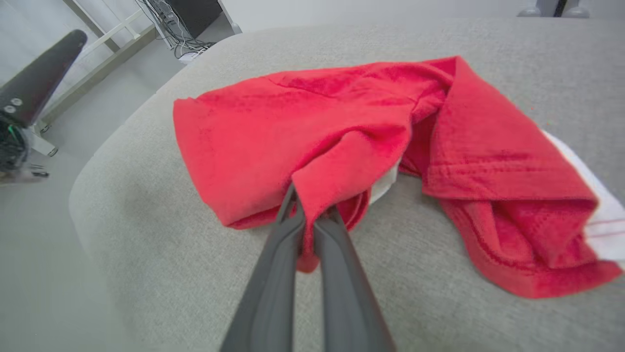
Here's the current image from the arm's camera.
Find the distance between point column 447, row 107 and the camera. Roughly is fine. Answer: Around 13 cm.
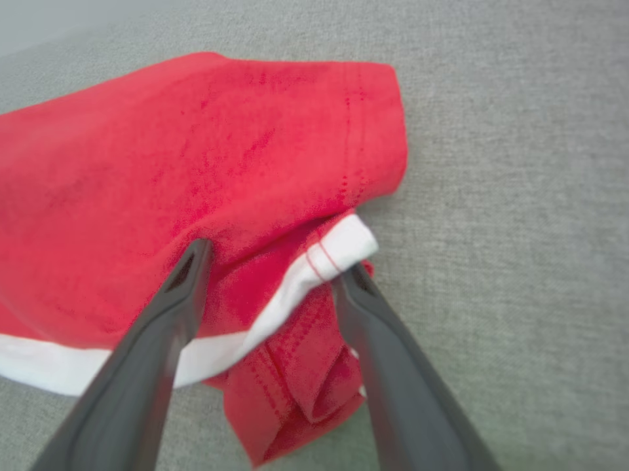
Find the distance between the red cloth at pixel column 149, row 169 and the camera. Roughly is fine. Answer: Around 12 cm.
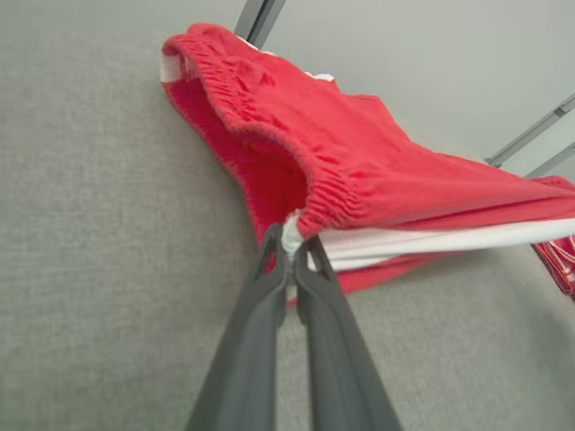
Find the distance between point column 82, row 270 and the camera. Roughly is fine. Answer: Around 13 cm.
